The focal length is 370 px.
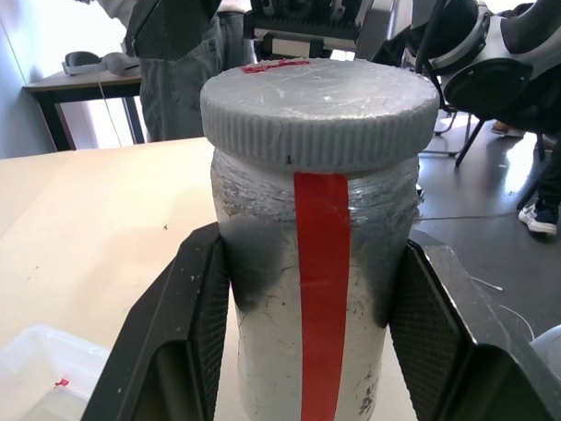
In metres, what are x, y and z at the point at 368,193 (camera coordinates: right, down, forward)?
(0.016, -0.003, 0.064)

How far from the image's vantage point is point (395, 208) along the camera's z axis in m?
0.068

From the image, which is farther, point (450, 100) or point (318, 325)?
point (450, 100)

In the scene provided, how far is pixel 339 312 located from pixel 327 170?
31mm

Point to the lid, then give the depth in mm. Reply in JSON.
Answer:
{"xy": [321, 106], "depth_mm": 62}

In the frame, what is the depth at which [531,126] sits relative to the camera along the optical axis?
342 millimetres

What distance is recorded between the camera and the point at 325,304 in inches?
2.88

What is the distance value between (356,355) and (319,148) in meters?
0.051

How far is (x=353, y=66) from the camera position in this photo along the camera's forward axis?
0.290 ft

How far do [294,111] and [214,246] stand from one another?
0.113 feet

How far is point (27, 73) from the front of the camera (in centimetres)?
115.8

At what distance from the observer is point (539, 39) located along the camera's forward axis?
0.916 ft

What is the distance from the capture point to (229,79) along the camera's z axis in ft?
0.259

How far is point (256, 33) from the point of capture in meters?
0.167

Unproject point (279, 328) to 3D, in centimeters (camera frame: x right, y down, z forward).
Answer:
(0.0, 2.6, 7.9)

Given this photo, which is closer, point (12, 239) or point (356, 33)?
point (356, 33)

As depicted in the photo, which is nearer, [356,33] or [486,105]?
[356,33]

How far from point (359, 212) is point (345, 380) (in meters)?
0.045
